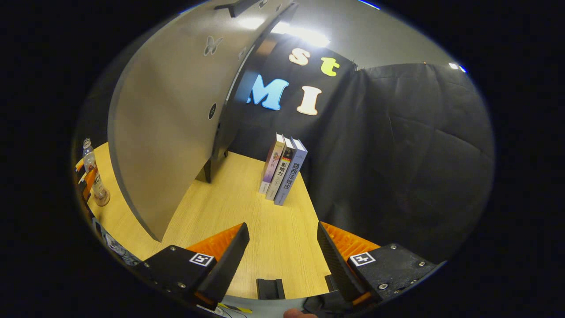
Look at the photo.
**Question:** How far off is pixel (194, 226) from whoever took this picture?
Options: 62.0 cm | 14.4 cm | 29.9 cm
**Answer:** 29.9 cm

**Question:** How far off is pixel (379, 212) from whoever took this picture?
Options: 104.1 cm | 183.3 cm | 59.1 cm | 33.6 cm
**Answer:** 59.1 cm

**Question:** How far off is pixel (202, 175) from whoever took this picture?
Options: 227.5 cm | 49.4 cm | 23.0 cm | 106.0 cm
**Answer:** 49.4 cm

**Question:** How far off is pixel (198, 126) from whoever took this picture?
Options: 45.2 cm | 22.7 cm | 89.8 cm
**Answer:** 22.7 cm

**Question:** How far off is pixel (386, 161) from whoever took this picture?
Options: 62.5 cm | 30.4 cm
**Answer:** 62.5 cm

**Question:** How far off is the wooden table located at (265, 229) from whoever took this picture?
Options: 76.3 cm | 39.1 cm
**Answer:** 39.1 cm

